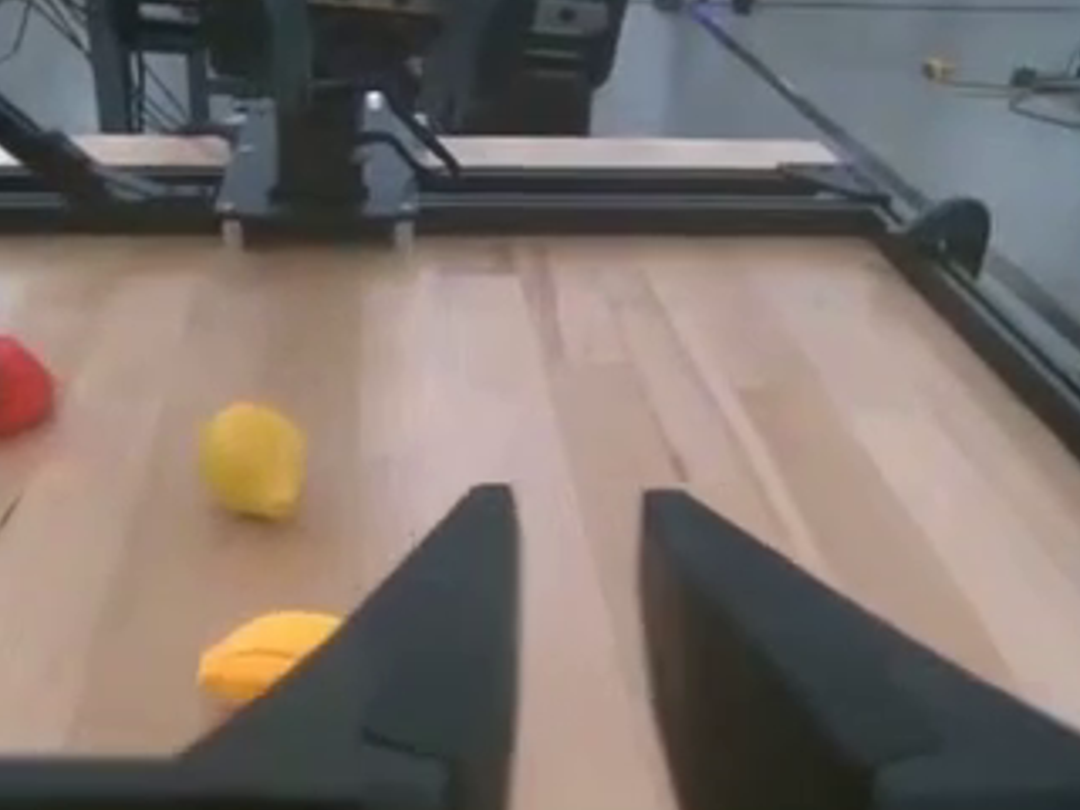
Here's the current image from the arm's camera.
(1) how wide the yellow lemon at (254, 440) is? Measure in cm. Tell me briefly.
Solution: Approximately 3.9 cm.
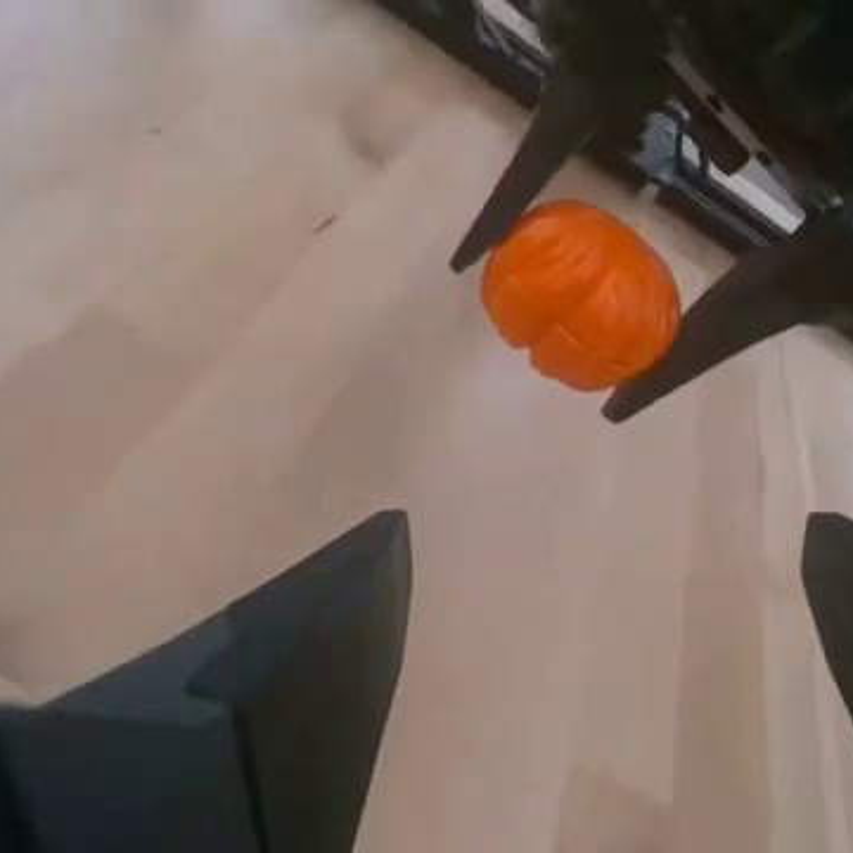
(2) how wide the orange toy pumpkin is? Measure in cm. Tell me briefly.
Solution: Approximately 4.9 cm.
